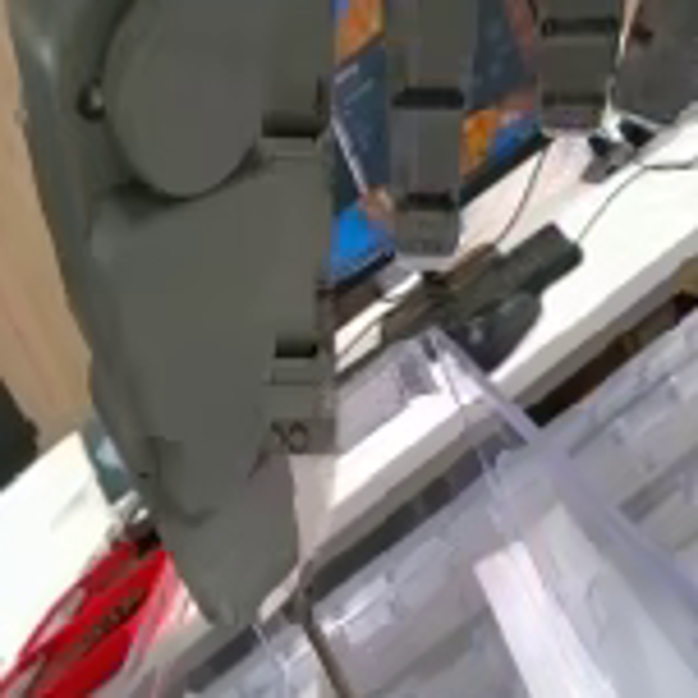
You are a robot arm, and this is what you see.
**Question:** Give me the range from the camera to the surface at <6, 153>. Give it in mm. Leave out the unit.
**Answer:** 2547

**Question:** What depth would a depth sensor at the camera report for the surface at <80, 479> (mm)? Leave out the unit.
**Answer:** 1126

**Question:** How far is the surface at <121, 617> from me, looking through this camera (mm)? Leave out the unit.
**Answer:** 609

